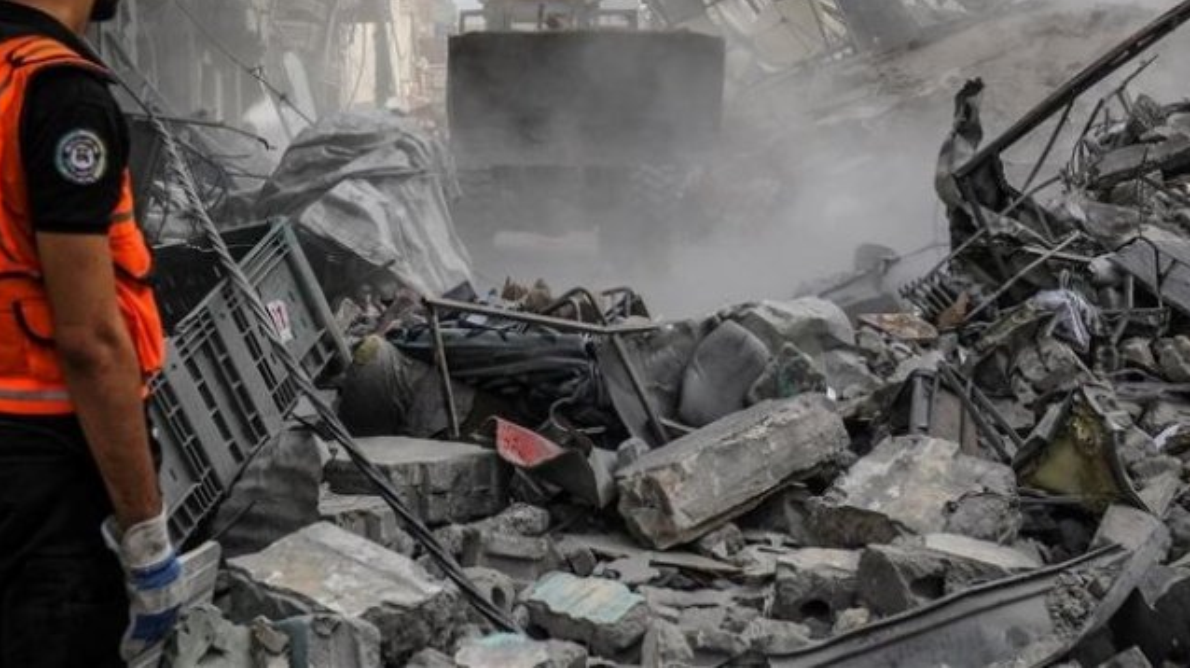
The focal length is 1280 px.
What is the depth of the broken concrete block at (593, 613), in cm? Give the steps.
Edges: (523, 591), (644, 632)
Physical size ≈ 34.9 cm
Size in pixels = √((644 − 523)² + (632 − 591)²) = 128 px
Depth = focal length × physical size ÷ size in pixels = 1280 × 34.9 ÷ 128 = 349.0 cm
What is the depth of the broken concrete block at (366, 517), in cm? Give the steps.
Edges: (319, 500), (414, 542)
Physical size ≈ 30.6 cm
Size in pixels = √((414 − 319)² + (542 − 500)²) = 104 px
Depth = focal length × physical size ÷ size in pixels = 1280 × 30.6 ÷ 104 = 376.6 cm
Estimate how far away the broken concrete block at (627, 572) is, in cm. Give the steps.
Edges: (594, 569), (659, 577)
Physical size ≈ 20.1 cm
Size in pixels = √((659 − 594)² + (577 − 569)²) = 65 px
Depth = focal length × physical size ÷ size in pixels = 1280 × 20.1 ÷ 65 = 395.8 cm
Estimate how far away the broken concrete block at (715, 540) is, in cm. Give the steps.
Edges: (691, 544), (744, 544)
Physical size ≈ 17.4 cm
Size in pixels = 744 − 691 = 53 px
Depth = focal length × physical size ÷ size in pixels = 1280 × 17.4 ÷ 53 = 420.2 cm
